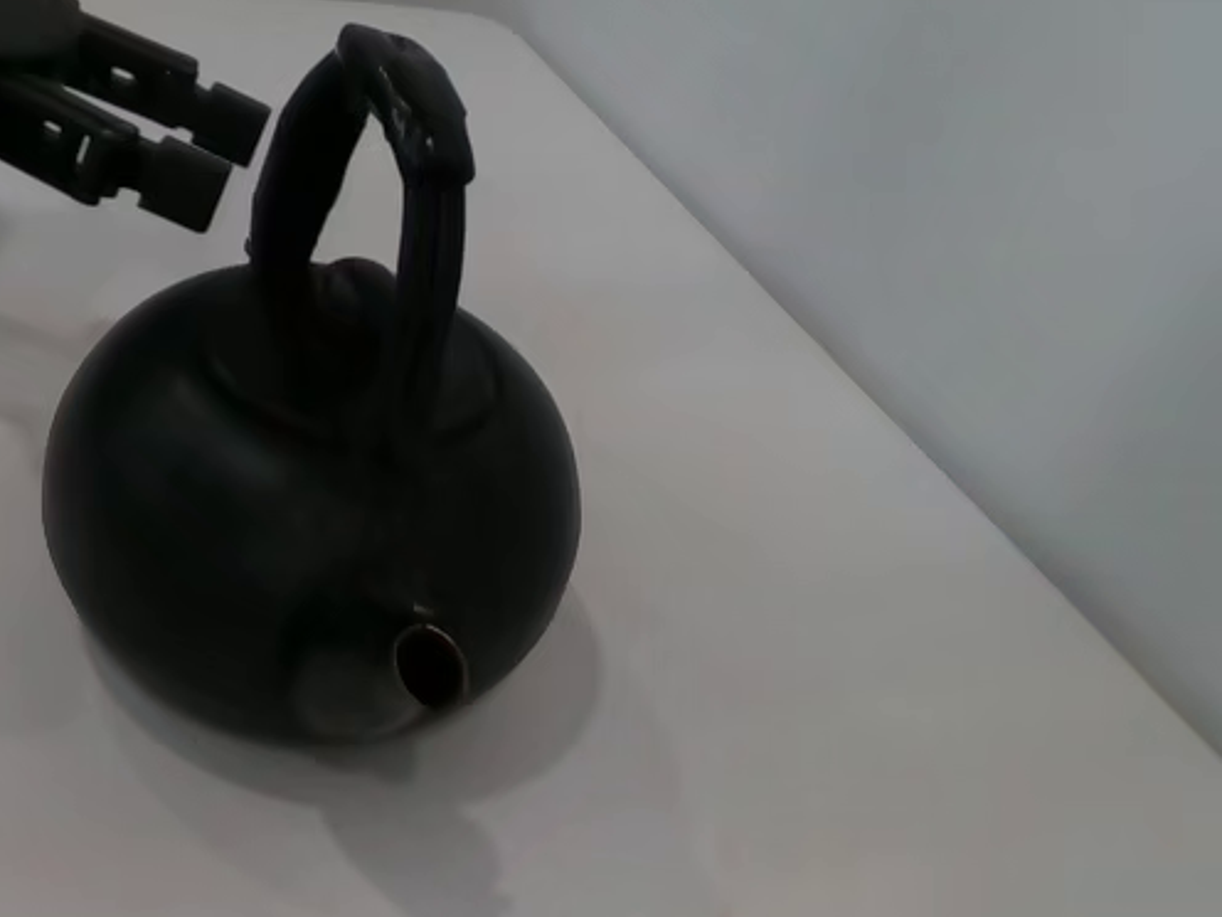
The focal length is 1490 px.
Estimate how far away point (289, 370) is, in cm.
32.0
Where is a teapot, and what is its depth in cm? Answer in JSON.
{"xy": [311, 513], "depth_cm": 30.8}
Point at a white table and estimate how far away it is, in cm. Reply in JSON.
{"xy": [826, 735], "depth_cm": 39.8}
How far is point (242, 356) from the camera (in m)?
0.324
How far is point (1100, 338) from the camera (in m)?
0.460
